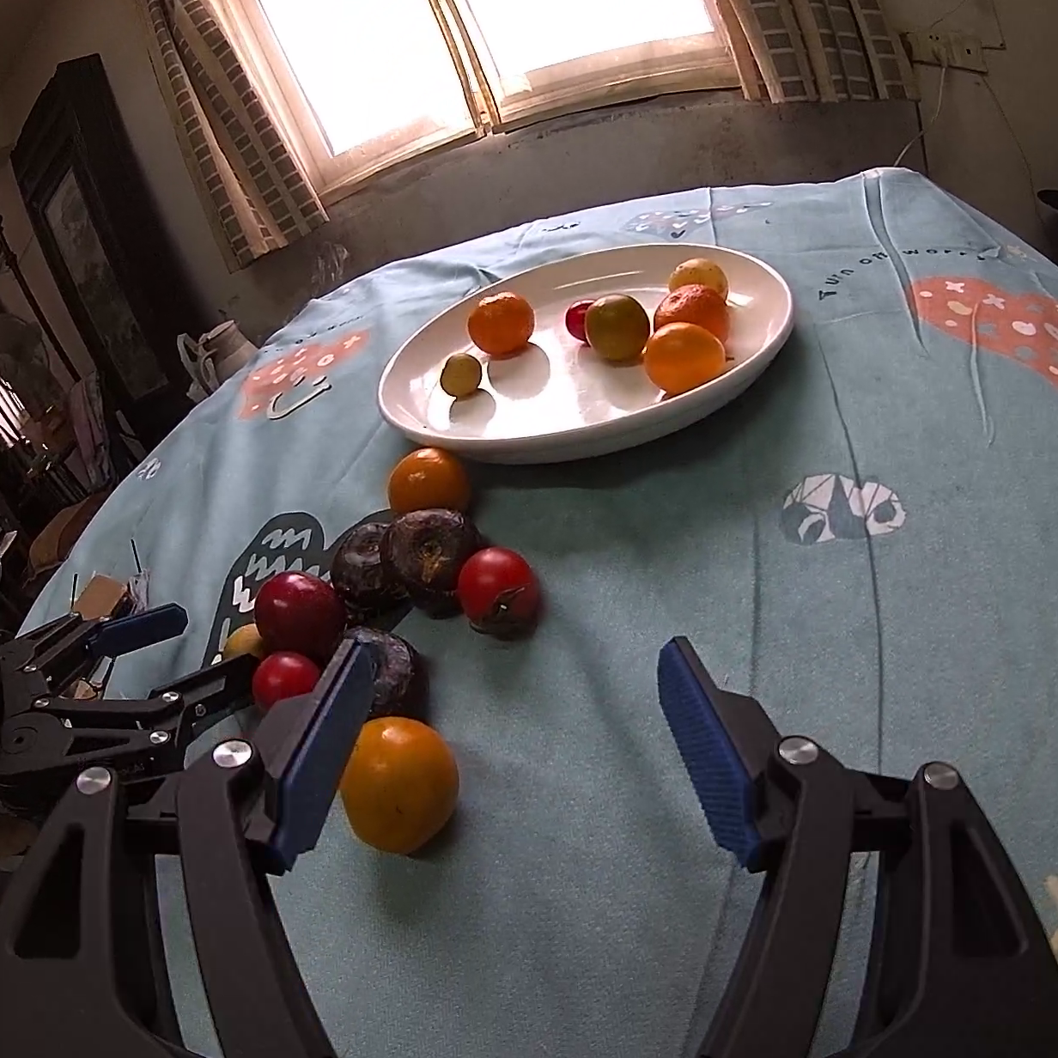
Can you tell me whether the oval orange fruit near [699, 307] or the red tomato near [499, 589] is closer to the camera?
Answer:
The red tomato
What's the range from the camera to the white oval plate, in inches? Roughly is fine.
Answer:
11 inches
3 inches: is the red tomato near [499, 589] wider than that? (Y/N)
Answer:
N
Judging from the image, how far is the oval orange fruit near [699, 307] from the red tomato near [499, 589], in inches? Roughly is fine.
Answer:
7 inches
